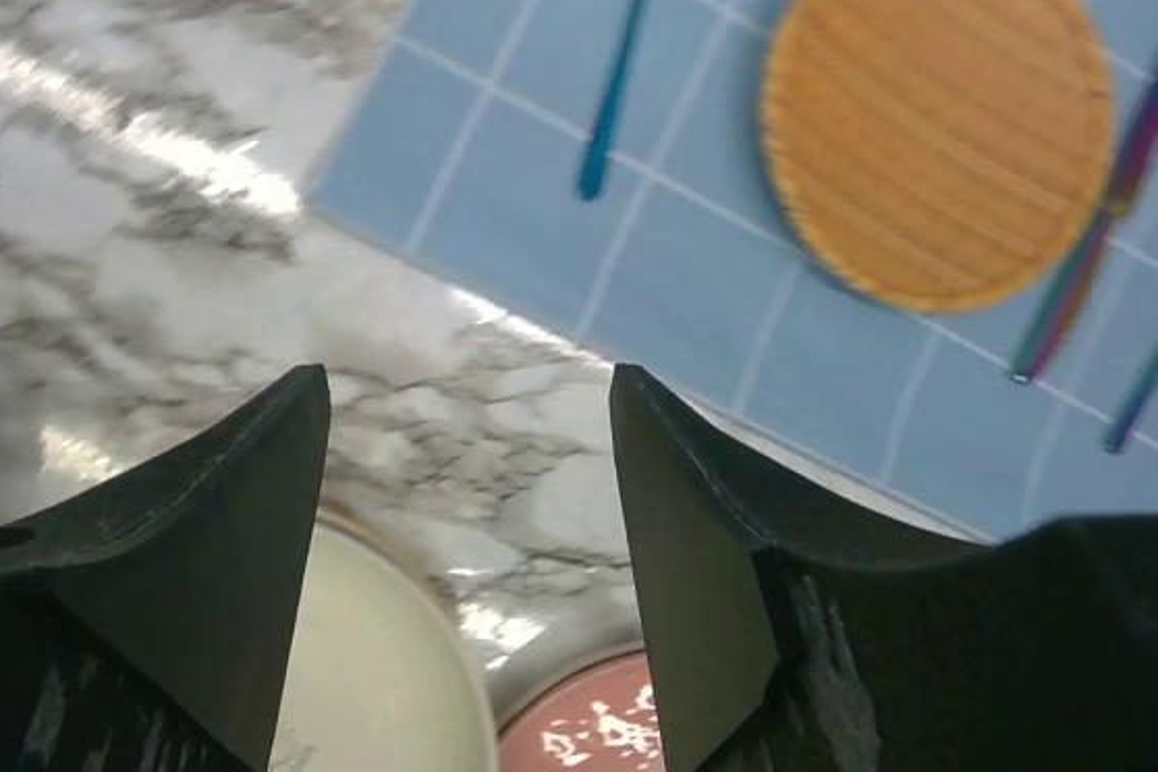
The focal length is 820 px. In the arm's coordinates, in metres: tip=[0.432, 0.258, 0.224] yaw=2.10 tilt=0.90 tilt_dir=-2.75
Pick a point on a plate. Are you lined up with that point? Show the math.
Plate: pixel (384, 690)
Spot straight below the gripper: (404, 330)
Gap right in the picture ≈ -0.011 m
Gap up in the picture ≈ -0.154 m
Picture right, in the arm's axes = (cos(yaw), sin(yaw)) = (cos(2.10), sin(2.10)) = (-0.505, 0.863)
Picture up, in the arm's axes = (-sin(yaw), cos(yaw)) = (-0.863, -0.505)
Move = gap right × picture right + gap up × picture up = -0.011 × (-0.505, 0.863) + (-0.154) × (-0.863, -0.505) = (0.138, 0.068) m
New position = tip + move = (0.432, 0.258) + (0.138, 0.068) = (0.570, 0.326) m
Length of the move = √(0.138² + 0.068²) = 0.154 m
Lined up (within 0.02 m)? 0.154 ≥ 0.02, so no
